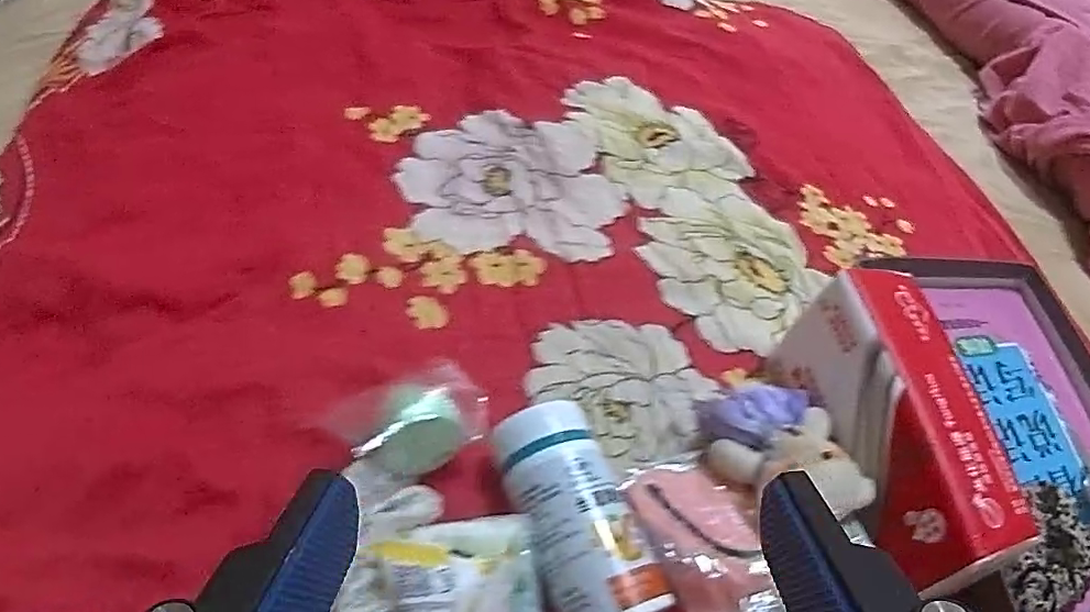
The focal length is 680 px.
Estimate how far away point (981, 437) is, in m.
0.30
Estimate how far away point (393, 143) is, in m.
0.48
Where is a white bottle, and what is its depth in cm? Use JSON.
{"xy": [573, 516], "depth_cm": 28.1}
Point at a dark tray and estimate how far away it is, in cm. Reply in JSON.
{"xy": [1035, 286], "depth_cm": 50.2}
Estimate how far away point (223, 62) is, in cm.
49.6
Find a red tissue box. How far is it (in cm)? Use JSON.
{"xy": [931, 429], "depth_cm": 29.2}
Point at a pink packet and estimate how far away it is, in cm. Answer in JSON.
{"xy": [716, 560], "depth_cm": 28.7}
